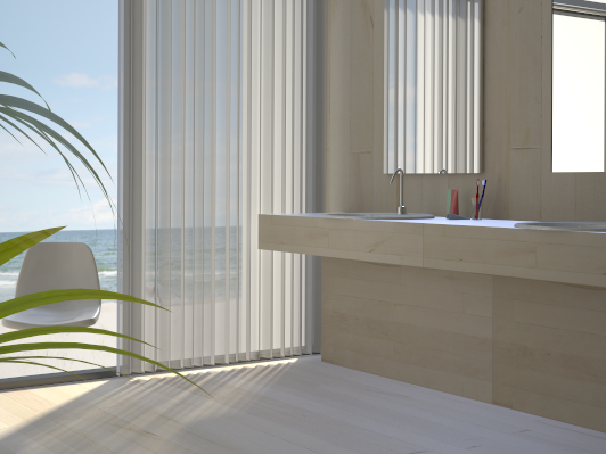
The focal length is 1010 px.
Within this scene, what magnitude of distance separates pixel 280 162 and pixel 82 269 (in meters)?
1.31

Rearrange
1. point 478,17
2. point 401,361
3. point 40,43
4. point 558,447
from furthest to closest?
point 40,43 > point 401,361 > point 478,17 > point 558,447

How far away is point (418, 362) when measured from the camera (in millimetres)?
4683

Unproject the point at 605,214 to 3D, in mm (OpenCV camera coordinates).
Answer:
(1182, -51, 3984)

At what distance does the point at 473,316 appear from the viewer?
439cm

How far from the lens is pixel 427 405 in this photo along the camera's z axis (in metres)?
4.28

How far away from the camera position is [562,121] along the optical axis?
163 inches

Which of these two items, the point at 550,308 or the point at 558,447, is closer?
the point at 558,447

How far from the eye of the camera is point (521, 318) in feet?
13.7

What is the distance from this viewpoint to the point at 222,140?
4.98m

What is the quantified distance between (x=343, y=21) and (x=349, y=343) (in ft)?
5.51

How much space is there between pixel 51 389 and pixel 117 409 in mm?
517

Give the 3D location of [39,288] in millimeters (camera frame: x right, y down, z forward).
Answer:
(-1123, 261, 4277)

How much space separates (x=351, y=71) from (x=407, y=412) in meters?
1.92

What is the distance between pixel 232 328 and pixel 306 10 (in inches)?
66.8

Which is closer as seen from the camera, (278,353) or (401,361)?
(401,361)

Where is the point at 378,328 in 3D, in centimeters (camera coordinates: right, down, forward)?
(36, 49, 491)

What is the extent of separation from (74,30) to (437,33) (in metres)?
10.9

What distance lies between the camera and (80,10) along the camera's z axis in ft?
48.1

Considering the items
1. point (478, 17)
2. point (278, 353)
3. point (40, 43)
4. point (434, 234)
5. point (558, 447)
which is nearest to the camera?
point (558, 447)

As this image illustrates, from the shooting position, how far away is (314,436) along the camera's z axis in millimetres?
3752

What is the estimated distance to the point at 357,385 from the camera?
15.4 ft

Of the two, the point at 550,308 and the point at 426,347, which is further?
the point at 426,347
